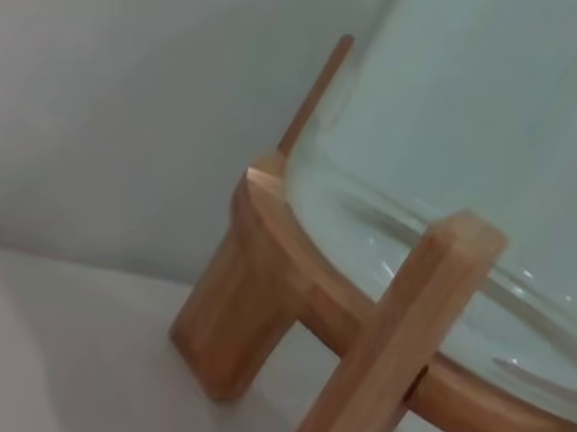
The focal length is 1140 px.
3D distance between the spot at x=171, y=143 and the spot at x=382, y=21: 0.162 m
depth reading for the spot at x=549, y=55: 0.284 m
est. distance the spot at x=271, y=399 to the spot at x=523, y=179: 0.188 m
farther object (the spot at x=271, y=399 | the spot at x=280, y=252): the spot at x=271, y=399
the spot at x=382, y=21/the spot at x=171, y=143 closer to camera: the spot at x=382, y=21
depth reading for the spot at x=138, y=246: 0.488 m
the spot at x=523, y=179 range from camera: 0.295 m
